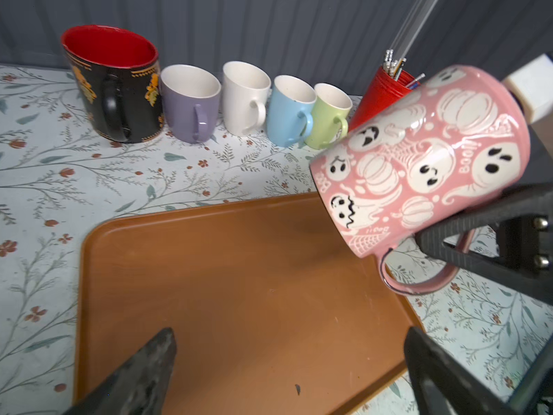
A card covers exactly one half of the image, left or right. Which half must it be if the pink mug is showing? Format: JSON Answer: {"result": "left"}
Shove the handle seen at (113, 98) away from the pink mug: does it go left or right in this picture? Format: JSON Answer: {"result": "left"}
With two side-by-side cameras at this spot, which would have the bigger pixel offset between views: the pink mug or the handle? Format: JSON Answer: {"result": "the pink mug"}
